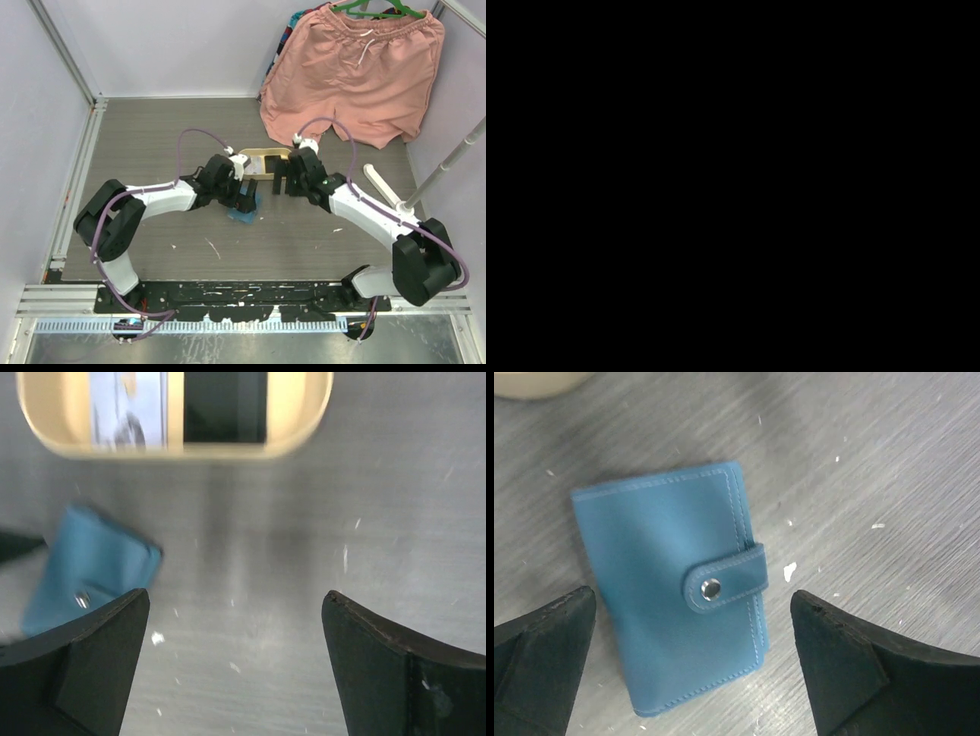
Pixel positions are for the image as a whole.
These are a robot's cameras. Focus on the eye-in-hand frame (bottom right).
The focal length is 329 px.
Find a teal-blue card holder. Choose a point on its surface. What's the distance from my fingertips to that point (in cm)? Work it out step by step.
Where the fingertips would meet: pixel (692, 595), depth: about 14.9 cm
Teal-blue card holder: pixel (664, 600), depth: about 14.0 cm
Ahead = object depth - fingertip depth = 14.0 - 14.9 = -0.9 cm
Right of the fingertips: about -1.2 cm
Down from the fingertips: about 0.1 cm
Straight-line distance = sqrt(ahead^2 + right^2 + down^2) = sqrt((-0.9)^2 + (-1.2)^2 + 0.1^2) = 1.5 cm
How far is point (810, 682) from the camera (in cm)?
12.4
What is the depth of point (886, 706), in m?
0.074
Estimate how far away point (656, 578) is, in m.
0.138
